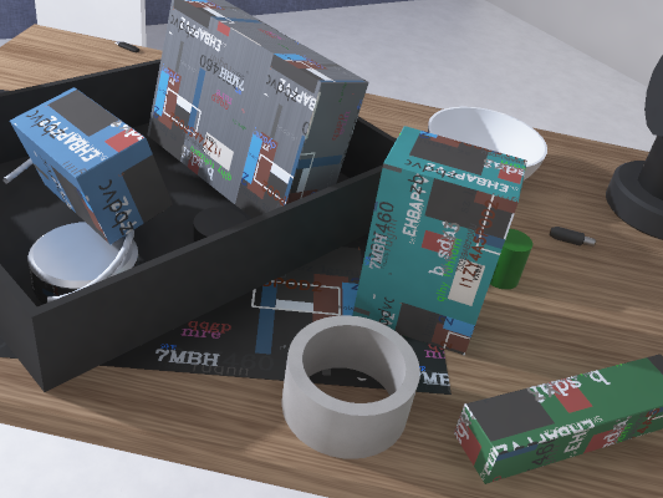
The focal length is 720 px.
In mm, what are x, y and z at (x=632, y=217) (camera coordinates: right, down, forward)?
(339, -36, 796)

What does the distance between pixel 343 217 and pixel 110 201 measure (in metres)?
0.215

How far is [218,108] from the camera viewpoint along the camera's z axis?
0.700 m

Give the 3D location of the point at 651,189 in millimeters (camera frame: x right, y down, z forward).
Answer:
(361, -67, 798)

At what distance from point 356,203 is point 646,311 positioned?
301mm

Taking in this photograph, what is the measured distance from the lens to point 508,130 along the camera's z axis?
34.27 inches

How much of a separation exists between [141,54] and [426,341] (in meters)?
0.611

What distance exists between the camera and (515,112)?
2.843 meters

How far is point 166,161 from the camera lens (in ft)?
2.551

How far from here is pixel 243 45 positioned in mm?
660

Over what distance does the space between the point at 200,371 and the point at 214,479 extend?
35.46 inches

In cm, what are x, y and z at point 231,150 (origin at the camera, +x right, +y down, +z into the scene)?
(-9.6, -9.6, 69.7)

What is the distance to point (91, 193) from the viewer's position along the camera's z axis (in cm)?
56.1

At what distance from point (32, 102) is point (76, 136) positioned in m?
0.173

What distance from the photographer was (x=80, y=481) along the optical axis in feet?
4.408

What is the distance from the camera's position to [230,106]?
687mm

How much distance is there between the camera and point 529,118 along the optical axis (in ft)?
9.236

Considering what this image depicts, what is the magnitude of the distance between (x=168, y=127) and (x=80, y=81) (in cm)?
9.9
